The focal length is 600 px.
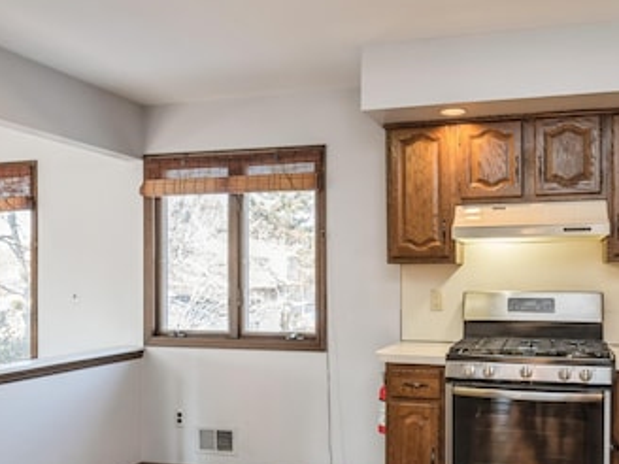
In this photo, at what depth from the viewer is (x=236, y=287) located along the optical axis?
4223mm

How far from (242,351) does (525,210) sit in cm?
215

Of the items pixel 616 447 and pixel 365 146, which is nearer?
pixel 616 447

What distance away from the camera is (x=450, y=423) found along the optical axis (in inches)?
115

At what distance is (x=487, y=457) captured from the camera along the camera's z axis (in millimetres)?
2838

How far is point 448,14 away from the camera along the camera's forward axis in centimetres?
282

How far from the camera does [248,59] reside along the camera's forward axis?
356 centimetres

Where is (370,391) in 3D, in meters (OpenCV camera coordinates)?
(0.40, 1.03, 3.78)

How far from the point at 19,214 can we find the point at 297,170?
7.60 feet

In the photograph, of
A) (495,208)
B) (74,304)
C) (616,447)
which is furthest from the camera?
(74,304)

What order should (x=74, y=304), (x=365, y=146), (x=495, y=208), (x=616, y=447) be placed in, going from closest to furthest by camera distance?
1. (x=616, y=447)
2. (x=495, y=208)
3. (x=365, y=146)
4. (x=74, y=304)

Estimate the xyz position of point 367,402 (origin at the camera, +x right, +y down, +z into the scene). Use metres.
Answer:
(0.38, 1.11, 3.78)

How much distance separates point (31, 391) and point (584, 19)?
3.55 m

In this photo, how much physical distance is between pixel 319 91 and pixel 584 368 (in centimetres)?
242

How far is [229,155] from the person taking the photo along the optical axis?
14.1 feet

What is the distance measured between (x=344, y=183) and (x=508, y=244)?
1.13 metres

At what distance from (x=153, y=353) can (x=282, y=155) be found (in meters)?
1.69

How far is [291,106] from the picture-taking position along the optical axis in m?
4.14

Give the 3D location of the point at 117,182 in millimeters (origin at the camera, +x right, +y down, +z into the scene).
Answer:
(-1347, -342, 4627)

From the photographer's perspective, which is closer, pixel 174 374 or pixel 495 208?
pixel 495 208

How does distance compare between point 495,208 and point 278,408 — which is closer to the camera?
point 495,208

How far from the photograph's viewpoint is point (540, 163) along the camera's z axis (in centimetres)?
313

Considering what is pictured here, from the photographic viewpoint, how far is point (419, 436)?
3.01 meters
